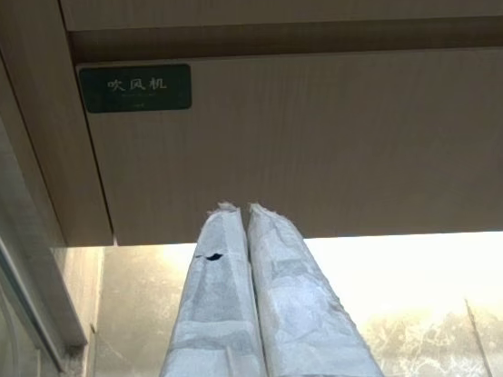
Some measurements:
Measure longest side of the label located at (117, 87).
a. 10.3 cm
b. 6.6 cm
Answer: a. 10.3 cm
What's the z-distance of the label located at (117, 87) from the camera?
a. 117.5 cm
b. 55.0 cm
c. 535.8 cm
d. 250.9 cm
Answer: b. 55.0 cm
